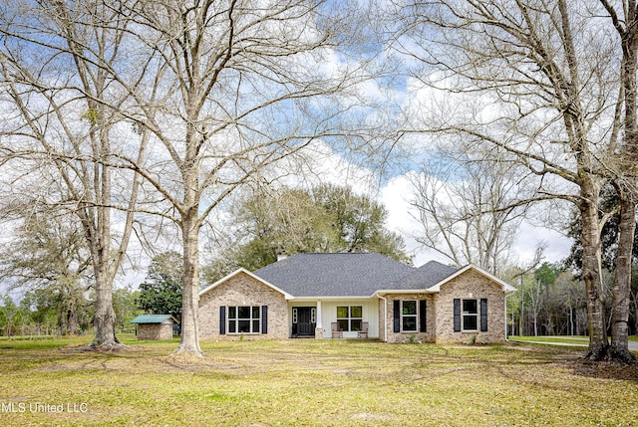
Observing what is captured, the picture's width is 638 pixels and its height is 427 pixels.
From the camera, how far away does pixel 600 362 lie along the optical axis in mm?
14203

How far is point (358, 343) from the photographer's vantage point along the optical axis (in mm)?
23172

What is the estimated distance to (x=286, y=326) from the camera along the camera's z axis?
27500 millimetres

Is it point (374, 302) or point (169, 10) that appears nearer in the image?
point (169, 10)

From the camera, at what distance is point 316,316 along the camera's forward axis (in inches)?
1137

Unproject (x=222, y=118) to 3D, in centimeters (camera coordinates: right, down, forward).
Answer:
(-259, -255, 1446)

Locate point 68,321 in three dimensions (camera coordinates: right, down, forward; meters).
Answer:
(-17.81, 7.72, 38.22)

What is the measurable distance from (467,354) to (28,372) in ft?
41.6

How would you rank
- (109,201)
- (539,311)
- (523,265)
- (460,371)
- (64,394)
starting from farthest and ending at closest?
(539,311) → (523,265) → (109,201) → (460,371) → (64,394)

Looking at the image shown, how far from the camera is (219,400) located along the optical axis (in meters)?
8.69

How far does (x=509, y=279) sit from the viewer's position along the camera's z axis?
4250 centimetres

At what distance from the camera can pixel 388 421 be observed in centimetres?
716

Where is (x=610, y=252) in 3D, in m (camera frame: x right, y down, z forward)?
(17.92, 2.39, 33.06)

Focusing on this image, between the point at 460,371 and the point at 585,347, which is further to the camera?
the point at 585,347

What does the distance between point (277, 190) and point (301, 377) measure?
4.63m

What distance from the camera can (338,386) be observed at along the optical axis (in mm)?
10219

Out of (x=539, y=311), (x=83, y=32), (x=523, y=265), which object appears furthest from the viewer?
(x=539, y=311)

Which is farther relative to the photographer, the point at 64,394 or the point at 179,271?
the point at 179,271

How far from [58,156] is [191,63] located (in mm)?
5272

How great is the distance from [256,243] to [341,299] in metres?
15.7

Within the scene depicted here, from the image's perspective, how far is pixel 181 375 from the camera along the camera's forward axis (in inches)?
472

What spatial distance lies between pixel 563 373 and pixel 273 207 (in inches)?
314

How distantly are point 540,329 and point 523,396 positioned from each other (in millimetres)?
56469
